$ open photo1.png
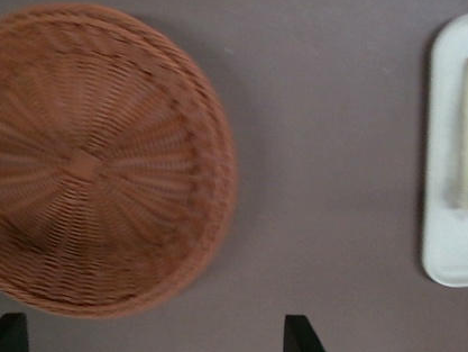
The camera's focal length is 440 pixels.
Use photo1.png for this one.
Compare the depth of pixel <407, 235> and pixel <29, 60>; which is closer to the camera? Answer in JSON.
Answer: {"answer": "pixel <29, 60>"}
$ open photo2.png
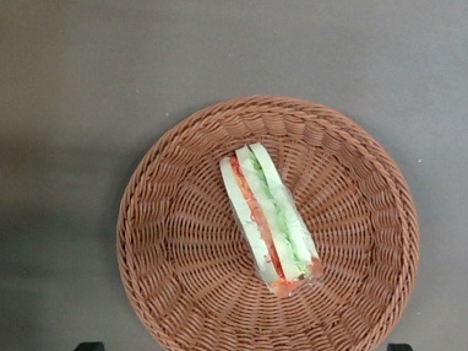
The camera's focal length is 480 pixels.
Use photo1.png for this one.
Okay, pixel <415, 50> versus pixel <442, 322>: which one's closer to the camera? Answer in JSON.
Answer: {"answer": "pixel <415, 50>"}
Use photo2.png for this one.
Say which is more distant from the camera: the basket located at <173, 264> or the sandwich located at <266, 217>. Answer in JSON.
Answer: {"answer": "basket"}
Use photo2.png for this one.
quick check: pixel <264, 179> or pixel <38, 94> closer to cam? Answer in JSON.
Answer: {"answer": "pixel <264, 179>"}
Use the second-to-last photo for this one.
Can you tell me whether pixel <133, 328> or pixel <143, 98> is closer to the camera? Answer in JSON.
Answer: {"answer": "pixel <143, 98>"}
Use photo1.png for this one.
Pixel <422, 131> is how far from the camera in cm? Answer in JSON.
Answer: {"answer_cm": 44.0}
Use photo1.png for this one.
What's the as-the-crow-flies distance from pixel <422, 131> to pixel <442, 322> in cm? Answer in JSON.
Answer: {"answer_cm": 21.2}
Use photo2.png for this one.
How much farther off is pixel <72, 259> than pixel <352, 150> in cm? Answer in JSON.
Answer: {"answer_cm": 10.1}
